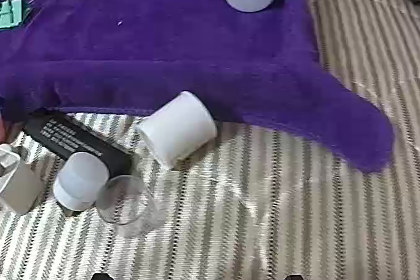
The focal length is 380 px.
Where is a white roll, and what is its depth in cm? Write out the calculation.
Pixel: (178, 129)
Opposite edges: (148, 150), (207, 109)
Span in the image = √((207 - 148)² + (150 - 109)²) = 72 px
Actual span ≈ 3.5 cm
Distance from the camera = focal length × actual span / span in the image = 380 × 3.5 / 72 = 18.5 cm
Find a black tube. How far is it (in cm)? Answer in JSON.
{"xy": [75, 137], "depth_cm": 20.7}
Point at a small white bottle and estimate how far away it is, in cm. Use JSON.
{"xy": [81, 180], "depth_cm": 17.5}
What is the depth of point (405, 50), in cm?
22.5
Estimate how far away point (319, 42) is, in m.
0.23
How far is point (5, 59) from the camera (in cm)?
27.1
